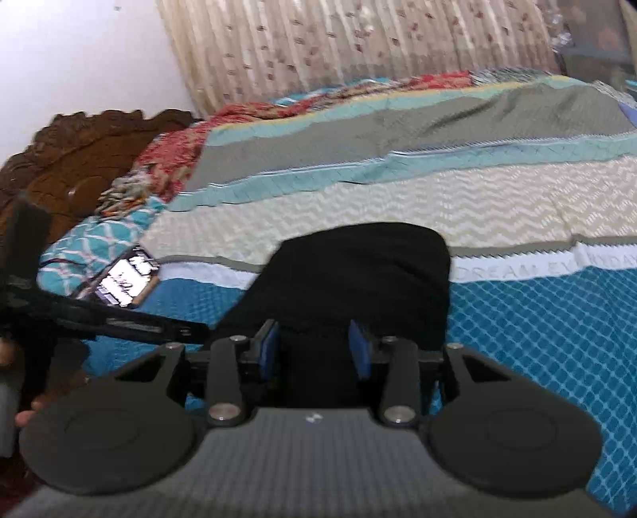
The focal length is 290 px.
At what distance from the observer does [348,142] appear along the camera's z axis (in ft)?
2.32

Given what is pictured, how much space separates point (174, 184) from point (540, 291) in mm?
1015

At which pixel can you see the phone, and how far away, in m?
(123, 283), 0.467 m

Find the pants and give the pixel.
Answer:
(358, 279)

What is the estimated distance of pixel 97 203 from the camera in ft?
2.69

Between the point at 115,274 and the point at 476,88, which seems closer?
the point at 115,274

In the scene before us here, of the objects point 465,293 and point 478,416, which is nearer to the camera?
point 478,416

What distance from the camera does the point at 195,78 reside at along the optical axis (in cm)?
132.3

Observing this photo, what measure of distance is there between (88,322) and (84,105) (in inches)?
54.25

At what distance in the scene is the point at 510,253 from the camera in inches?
10.95

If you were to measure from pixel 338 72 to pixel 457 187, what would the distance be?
1.09 metres

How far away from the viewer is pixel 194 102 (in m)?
1.40

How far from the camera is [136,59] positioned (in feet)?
3.49

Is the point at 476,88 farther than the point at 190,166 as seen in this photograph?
No

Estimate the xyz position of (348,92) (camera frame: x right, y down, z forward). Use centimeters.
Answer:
(13.6, -66.4, 103.5)

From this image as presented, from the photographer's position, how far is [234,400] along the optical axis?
6.1 centimetres

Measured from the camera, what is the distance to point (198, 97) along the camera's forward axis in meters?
1.39

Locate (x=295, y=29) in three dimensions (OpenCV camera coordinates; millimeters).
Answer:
(-92, -1101, 1101)

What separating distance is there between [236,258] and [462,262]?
35.3cm
